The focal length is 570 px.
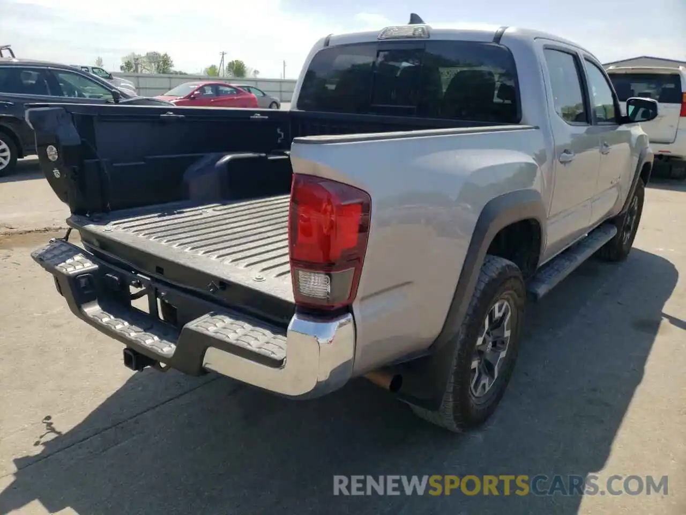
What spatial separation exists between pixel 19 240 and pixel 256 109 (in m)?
3.47

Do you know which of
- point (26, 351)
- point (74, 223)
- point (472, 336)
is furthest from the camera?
point (26, 351)

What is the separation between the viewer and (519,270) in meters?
3.07

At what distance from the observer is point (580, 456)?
2859mm

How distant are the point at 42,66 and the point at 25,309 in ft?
24.4

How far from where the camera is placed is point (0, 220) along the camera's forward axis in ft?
22.9

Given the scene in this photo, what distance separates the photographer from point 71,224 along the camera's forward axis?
3.18m

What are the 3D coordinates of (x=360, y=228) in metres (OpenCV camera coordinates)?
(0.06, -0.10, 1.97)

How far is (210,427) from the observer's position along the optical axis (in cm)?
304

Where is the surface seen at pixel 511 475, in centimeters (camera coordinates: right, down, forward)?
(81, 105, 273)

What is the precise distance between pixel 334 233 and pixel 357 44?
261 cm

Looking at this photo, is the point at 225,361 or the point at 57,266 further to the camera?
the point at 57,266

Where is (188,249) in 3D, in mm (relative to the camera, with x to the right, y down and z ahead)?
(-774, -42, 2852)

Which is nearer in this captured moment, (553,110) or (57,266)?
(57,266)

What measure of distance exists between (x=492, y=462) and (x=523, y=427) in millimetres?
390

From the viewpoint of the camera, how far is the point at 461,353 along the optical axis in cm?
262

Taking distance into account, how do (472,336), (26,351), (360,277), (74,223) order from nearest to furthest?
1. (360,277)
2. (472,336)
3. (74,223)
4. (26,351)

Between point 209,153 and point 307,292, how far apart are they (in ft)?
7.98

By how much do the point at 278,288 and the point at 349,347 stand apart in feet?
1.59

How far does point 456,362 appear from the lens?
2.62m

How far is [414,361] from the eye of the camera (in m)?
2.54

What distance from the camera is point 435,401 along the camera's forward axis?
253cm
